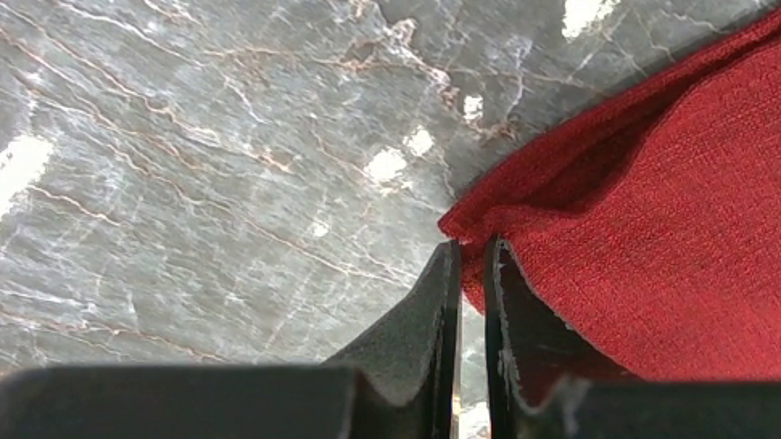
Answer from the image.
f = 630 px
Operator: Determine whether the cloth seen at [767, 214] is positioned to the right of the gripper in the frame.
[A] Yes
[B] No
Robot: A
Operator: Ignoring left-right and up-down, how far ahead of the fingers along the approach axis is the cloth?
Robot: 1.5 cm
